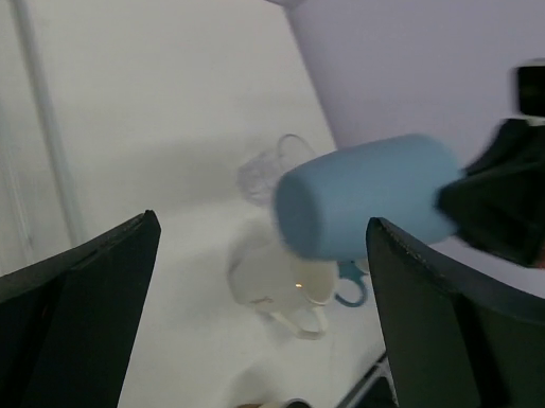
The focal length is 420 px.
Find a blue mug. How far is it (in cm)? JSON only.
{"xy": [327, 198], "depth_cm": 22.3}
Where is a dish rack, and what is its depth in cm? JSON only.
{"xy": [9, 209], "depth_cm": 35.5}
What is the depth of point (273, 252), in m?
0.466
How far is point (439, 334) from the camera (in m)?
0.084
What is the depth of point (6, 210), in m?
0.354
